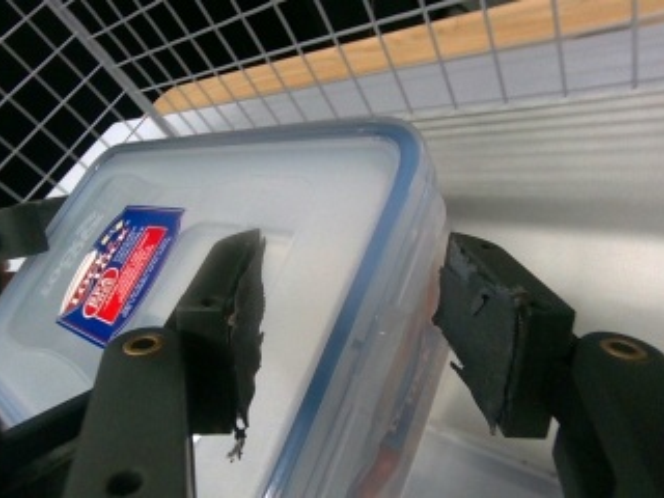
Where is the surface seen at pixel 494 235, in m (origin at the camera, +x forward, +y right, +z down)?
(0.177, 0.062, -0.005)

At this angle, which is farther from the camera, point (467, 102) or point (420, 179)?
point (467, 102)

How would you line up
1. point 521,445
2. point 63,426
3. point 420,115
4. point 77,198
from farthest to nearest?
point 420,115, point 77,198, point 521,445, point 63,426

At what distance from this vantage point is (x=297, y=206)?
0.127m

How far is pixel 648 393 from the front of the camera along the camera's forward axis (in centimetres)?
6.0

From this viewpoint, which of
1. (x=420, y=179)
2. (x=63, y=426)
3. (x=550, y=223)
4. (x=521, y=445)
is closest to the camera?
(x=63, y=426)

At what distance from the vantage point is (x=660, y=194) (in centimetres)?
15.7

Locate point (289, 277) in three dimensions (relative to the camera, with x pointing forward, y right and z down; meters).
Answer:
(0.111, -0.011, 0.007)

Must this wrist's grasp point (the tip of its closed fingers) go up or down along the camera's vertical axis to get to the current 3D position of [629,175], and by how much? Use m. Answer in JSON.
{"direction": "up", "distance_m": 0.033}

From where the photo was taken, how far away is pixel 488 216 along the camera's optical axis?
0.604 feet

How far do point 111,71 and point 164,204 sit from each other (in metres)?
0.235

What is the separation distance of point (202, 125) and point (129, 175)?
24.8 centimetres

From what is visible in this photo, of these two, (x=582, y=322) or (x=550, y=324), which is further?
(x=582, y=322)

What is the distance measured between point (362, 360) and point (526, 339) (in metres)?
0.029

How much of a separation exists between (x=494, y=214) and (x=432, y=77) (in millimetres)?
122

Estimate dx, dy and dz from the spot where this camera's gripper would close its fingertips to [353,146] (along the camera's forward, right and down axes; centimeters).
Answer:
(1.4, 0.3, -3.5)

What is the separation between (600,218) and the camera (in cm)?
16.1

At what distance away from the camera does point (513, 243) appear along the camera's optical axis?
0.559 feet

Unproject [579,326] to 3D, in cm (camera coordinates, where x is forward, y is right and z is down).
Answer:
(14.1, 7.6, 2.4)

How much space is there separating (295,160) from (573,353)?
0.097m

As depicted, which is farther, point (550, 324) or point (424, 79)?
point (424, 79)

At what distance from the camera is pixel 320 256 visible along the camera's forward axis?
0.108 metres

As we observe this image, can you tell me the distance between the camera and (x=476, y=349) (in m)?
0.085

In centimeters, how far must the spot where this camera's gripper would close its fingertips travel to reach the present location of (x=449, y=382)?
6.4

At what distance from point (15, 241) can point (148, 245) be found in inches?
3.02

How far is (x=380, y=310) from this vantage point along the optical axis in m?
0.087

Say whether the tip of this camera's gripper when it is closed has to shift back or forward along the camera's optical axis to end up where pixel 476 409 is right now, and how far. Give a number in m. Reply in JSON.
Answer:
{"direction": "forward", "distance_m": 0.029}
